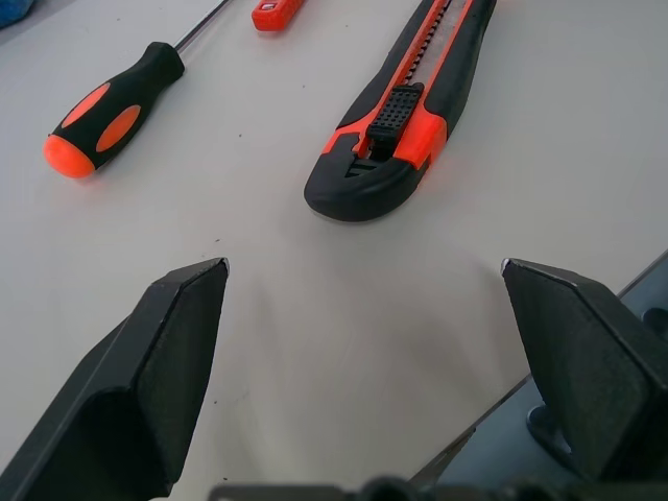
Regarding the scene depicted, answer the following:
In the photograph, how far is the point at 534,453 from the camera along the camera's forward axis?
0.095 m

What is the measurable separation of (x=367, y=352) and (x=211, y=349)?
0.043 m

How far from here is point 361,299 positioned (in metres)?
0.122

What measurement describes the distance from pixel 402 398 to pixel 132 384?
0.070m

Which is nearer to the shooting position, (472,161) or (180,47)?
(472,161)

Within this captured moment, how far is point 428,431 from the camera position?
101 mm

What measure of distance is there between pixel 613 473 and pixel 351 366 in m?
0.063

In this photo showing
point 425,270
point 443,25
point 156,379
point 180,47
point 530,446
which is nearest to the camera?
point 156,379

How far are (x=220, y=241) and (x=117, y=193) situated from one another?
67 millimetres

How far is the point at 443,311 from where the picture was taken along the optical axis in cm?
11.4

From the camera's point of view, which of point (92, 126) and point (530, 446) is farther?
point (92, 126)

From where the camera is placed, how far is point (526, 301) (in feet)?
0.299

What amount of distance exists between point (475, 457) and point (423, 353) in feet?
0.090

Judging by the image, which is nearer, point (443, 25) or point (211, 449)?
point (211, 449)

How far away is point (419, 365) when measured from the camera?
0.357 feet

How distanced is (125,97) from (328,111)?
0.096 metres

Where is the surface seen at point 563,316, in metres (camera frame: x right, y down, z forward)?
(0.043, 0.012, 0.076)

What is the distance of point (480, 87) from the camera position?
6.07 inches

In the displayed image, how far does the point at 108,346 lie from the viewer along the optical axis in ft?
0.212

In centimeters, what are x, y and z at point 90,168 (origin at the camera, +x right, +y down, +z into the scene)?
(-10.6, -3.8, 18.0)

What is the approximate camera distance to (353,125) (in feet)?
0.464

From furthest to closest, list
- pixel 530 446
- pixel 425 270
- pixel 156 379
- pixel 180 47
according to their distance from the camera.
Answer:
pixel 180 47 → pixel 425 270 → pixel 530 446 → pixel 156 379

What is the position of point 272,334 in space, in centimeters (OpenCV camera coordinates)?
(-1.7, 2.4, 12.3)
